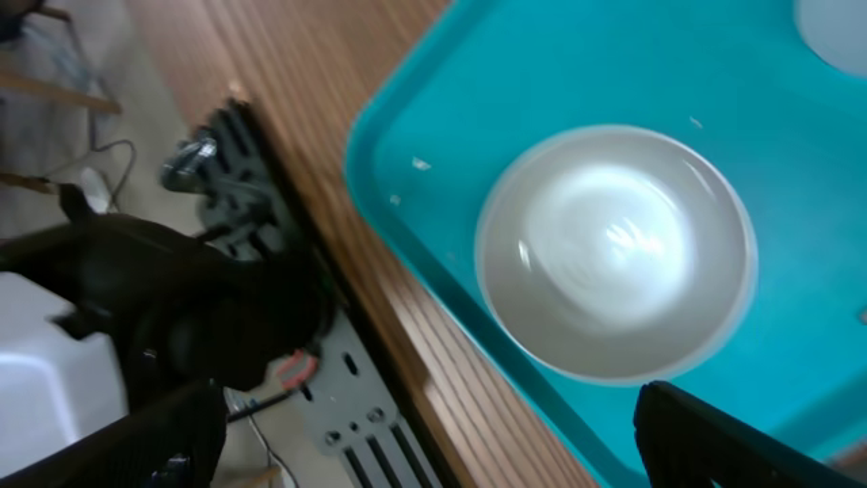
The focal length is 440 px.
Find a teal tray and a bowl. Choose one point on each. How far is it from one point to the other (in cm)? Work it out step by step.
Teal tray: pixel (687, 68), depth ~ 23.0 cm
Bowl: pixel (615, 237), depth ~ 24.4 cm
Difference in the image plane ~ 9.5 cm
Depth difference = 24.4 - 23.0 = 1.4 cm
Total distance = sqrt(difference in the image plane**2 + depth difference**2) = sqrt(9.5**2 + 1.4**2) = 9.6 cm
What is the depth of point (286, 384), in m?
0.29
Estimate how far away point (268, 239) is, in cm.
29.5
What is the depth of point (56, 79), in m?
1.73
